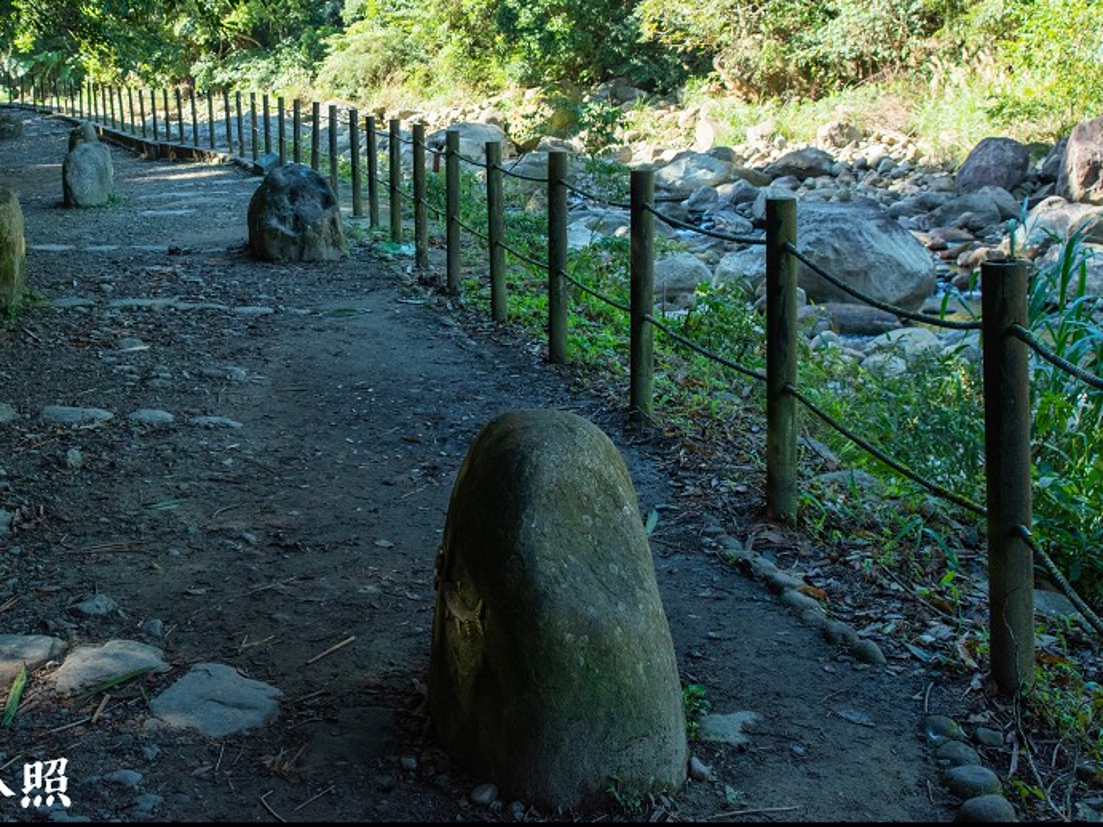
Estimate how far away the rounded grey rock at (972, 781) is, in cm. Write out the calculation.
Edges: (944, 784), (998, 777)
Physical span ≈ 11.8 cm
Span in pixels = √((998 − 944)² + (784 − 777)²) = 54 px
Focal length ≈ 1230 px
Depth = focal length × physical span / span in pixels = 1230 × 11.8 / 54 = 268.8 cm
